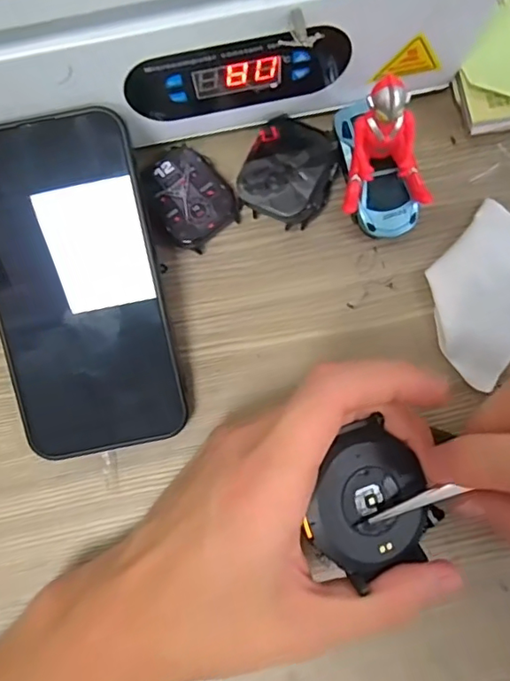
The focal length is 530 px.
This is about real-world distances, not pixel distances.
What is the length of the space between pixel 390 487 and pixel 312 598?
0.046 metres

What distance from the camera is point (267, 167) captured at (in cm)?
24.4

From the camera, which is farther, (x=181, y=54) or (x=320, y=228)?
(x=320, y=228)

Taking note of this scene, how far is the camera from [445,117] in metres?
0.268

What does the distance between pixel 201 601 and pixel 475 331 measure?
0.165m

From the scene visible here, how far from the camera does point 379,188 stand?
0.254 m

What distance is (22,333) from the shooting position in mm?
237

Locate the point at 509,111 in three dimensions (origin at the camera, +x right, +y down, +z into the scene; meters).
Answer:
(0.121, -0.109, 0.245)

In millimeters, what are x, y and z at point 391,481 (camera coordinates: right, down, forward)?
(49, 50, 198)

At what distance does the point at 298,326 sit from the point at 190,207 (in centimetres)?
7.9

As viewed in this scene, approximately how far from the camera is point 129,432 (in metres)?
0.248

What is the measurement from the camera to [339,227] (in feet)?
0.873

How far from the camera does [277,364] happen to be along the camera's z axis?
0.860 feet

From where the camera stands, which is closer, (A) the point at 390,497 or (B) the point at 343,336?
(A) the point at 390,497

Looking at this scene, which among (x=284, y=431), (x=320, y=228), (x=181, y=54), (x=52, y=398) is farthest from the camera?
(x=320, y=228)

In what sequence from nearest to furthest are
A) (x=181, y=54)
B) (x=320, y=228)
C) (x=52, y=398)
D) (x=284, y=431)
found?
1. (x=284, y=431)
2. (x=181, y=54)
3. (x=52, y=398)
4. (x=320, y=228)

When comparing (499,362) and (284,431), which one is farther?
(499,362)

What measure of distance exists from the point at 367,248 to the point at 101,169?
13.2cm

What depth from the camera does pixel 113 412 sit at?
0.246m

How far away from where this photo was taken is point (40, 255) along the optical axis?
0.234 m

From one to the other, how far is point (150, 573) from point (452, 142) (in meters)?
0.242

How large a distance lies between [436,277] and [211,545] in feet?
0.514

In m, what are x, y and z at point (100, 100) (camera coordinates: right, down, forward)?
(-0.065, -0.101, 0.216)
